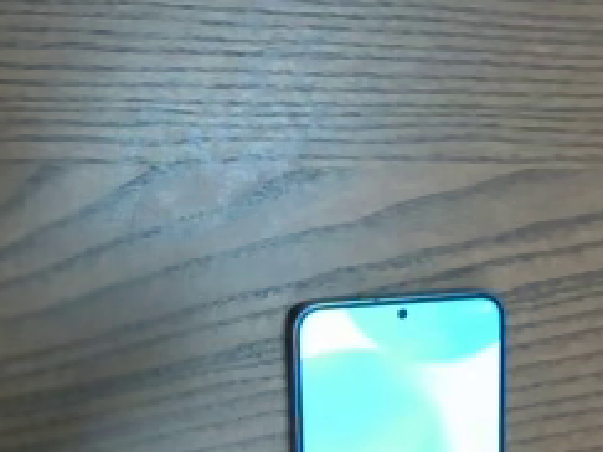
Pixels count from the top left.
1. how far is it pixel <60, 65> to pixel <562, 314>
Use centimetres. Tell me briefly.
About 19.3 cm.
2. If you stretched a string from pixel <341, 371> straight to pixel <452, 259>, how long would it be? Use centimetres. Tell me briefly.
About 5.7 cm, straight-line.
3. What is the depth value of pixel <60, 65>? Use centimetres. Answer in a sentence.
That's 24.6 cm.
